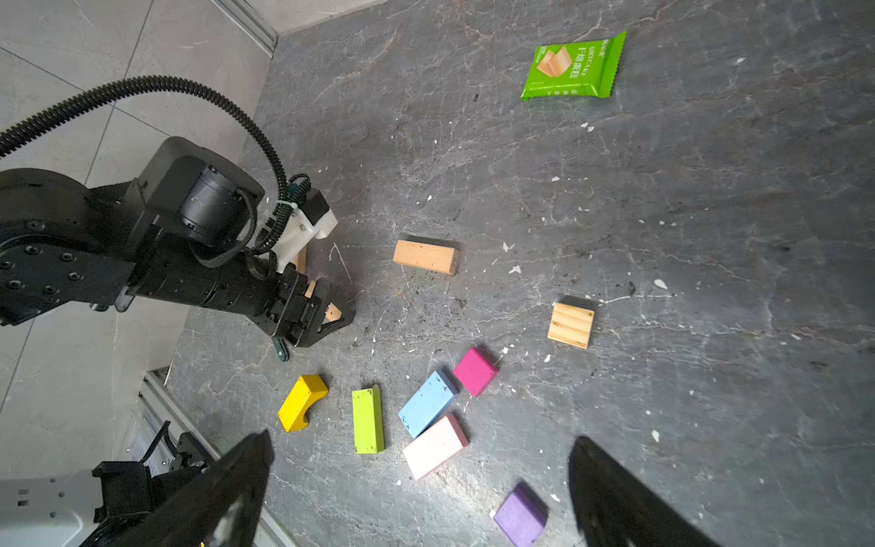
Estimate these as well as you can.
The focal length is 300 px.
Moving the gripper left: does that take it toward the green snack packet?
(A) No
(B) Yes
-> A
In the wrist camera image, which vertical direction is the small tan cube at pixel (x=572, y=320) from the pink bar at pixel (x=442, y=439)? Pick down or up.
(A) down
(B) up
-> B
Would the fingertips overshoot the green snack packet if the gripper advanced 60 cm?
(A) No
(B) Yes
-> B
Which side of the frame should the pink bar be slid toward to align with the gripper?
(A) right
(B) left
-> B
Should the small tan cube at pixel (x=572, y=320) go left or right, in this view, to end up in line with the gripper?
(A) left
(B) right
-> A
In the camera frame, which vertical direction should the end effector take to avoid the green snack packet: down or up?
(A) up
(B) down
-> B
